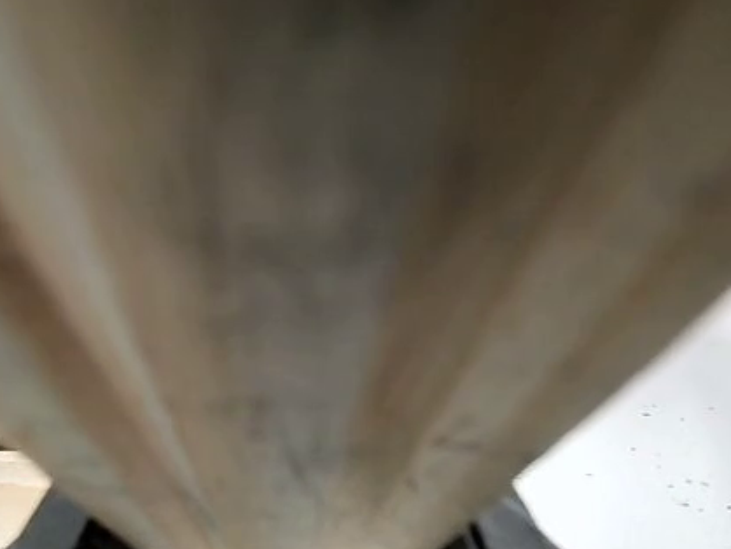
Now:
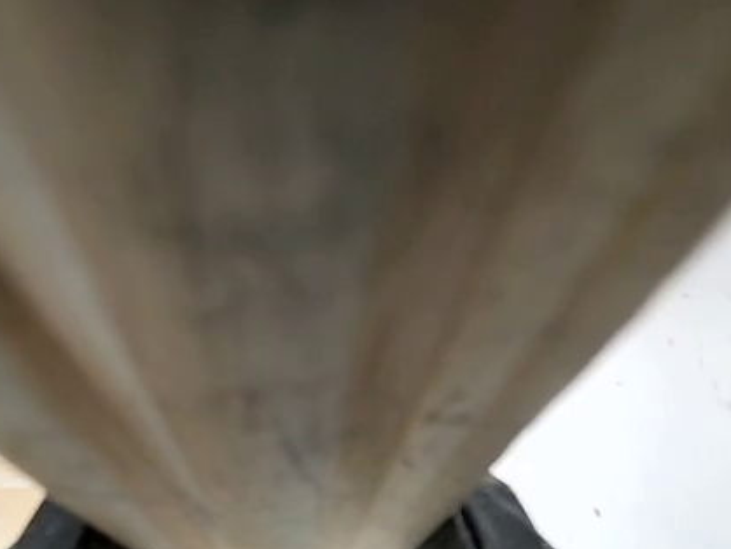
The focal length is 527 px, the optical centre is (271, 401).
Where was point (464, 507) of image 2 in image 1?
on the gripper
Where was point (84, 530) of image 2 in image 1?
on the gripper
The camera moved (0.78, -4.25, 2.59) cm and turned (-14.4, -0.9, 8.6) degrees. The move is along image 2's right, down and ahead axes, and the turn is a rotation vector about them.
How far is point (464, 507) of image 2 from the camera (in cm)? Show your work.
In image 1: it moves with the camera, so can't triangulate
Depth by eye: about 6.8 cm
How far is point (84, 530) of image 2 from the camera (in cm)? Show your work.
In image 1: it moves with the camera, so can't triangulate
Depth by eye: about 6.6 cm
